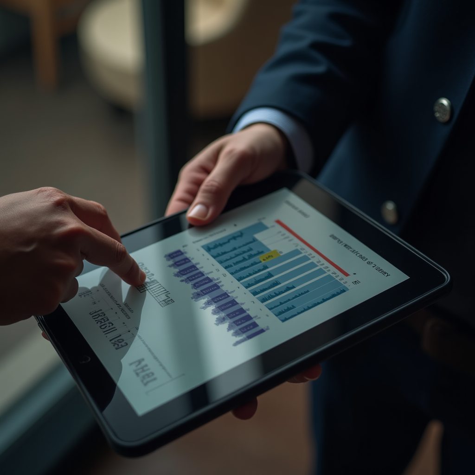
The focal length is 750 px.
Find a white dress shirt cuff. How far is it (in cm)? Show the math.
Location: (285, 129)
Opposite edges: (251, 110), (312, 154)
Size in the image = √((312 - 251)² + (154 - 110)²) = 75 px
Physical size ≈ 6.5 cm
Distance = focal length × physical size / size in the image = 750 × 6.5 / 75 = 65.0 cm
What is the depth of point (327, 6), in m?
0.66
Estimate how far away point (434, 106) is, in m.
0.59
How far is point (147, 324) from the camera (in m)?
0.53
